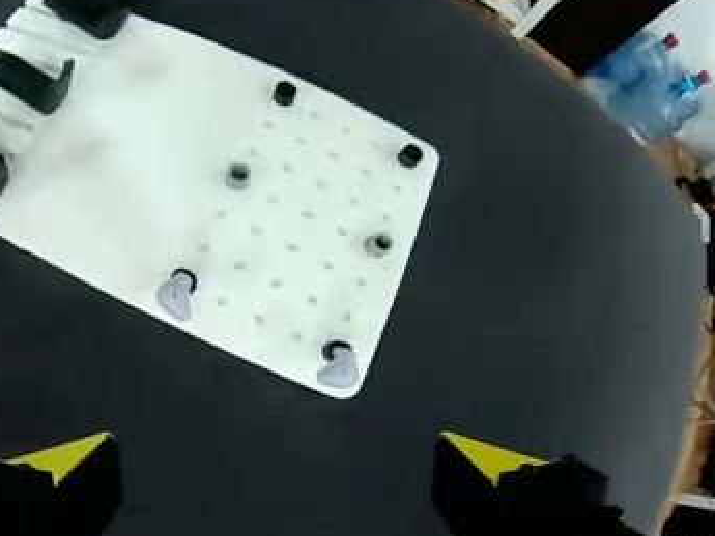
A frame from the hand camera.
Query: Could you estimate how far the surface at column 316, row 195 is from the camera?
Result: 22.9 cm.
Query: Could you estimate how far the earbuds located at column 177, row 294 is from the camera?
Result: 16.3 cm.
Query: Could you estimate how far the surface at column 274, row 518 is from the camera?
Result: 19.0 cm.
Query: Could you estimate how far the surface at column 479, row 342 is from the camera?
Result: 25.2 cm.
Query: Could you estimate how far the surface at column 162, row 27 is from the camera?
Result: 22.2 cm.
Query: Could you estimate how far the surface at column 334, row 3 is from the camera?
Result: 27.9 cm.
